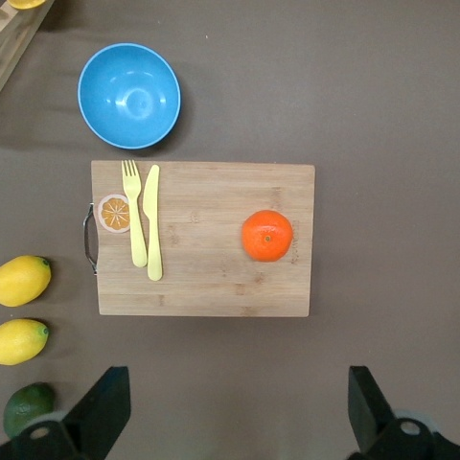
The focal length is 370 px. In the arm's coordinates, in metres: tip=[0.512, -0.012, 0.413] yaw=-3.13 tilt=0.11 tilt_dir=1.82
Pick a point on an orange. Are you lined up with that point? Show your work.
Orange: pixel (265, 230)
Where the gripper would land: (249, 230)
Gap right in the image ~ 0.023 m
Gap up in the image ~ 0.000 m
Image right, in the arm's axes = (cos(yaw), sin(yaw)) = (cos(-3.13), sin(-3.13)) = (-1.000, -0.012)
Image up, in the arm's axes = (-sin(yaw), cos(yaw)) = (0.012, -1.000)
Move = gap right * image right + gap up * image up = 0.023 * (-1.000, -0.012) + 0.000 * (0.012, -1.000) = (-0.023, 0.000) m
Goal = tip + move = (0.512, -0.012) + (-0.023, 0.000) = (0.489, -0.012) m
Distance to move = sqrt((-0.023)**2 + 0.000**2) = 0.023 m
Lined up (within 0.02 m)? 0.023 >= 0.02, so no
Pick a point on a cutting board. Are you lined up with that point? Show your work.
Cutting board: pixel (206, 198)
Where the gripper would land: (249, 230)
Gap right in the image ~ -0.063 m
Gap up in the image ~ 0.040 m
Image right, in the arm's axes = (cos(yaw), sin(yaw)) = (cos(-3.13), sin(-3.13)) = (-1.000, -0.012)
Image up, in the arm's axes = (-sin(yaw), cos(yaw)) = (0.012, -1.000)
Move = gap right * image right + gap up * image up = -0.063 * (-1.000, -0.012) + 0.040 * (0.012, -1.000) = (0.063, -0.039) m
Goal = tip + move = (0.512, -0.012) + (0.063, -0.039) = (0.575, -0.051) m
Distance to move = sqrt(0.063**2 + (-0.039)**2) = 0.074 m
Lined up (within 0.02 m)? 0.074 >= 0.02, so no
